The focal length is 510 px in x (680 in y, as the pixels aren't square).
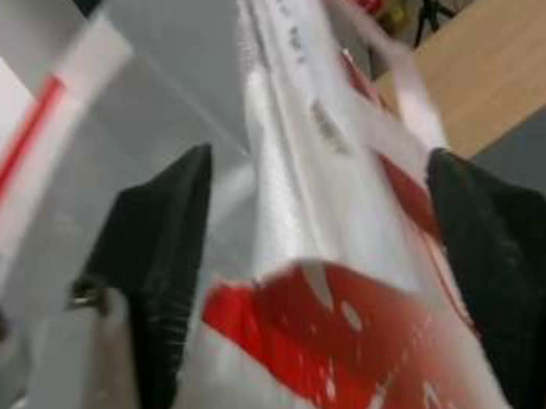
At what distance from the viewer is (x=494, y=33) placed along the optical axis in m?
0.582

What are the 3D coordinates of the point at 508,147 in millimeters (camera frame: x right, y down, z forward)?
(219, -40, 466)

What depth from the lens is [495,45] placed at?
570 mm

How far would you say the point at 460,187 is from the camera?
0.112 metres

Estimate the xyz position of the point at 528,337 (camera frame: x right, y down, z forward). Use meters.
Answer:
(0.044, 0.017, 0.088)

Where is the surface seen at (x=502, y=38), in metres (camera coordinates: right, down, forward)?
(0.262, -0.142, 0.567)

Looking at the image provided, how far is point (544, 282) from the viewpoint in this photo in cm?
8.6

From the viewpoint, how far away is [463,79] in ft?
1.889

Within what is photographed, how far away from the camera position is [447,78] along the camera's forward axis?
23.69 inches

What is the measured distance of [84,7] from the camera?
80.2cm

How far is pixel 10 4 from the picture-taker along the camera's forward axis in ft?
2.558

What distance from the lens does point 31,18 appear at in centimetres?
80.2
